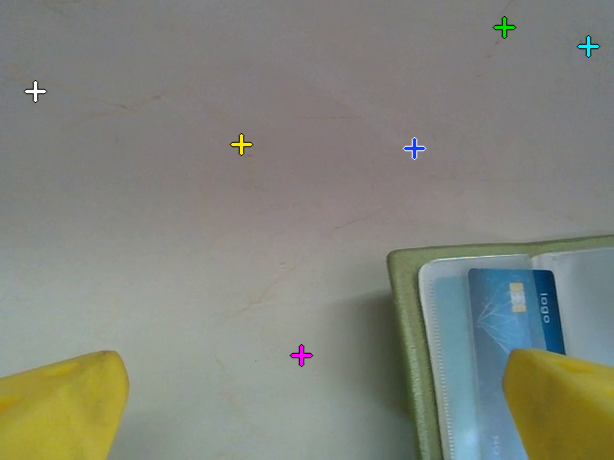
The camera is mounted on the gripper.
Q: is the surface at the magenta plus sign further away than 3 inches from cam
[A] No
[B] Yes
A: [B]
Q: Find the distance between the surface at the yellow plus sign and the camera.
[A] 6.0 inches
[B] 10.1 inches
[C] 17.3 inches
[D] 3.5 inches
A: [A]
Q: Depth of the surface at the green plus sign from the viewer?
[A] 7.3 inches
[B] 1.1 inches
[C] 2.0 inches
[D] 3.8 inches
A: [A]
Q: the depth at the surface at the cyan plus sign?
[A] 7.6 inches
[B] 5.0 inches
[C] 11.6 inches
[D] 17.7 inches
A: [A]
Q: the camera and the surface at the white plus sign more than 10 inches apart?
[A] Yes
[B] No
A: [B]
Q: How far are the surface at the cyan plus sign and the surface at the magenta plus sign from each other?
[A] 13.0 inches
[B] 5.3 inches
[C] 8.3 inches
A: [C]
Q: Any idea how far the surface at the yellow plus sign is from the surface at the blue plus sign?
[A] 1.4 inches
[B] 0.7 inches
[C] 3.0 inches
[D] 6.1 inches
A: [C]
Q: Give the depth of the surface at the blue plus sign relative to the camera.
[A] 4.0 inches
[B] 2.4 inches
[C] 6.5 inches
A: [C]
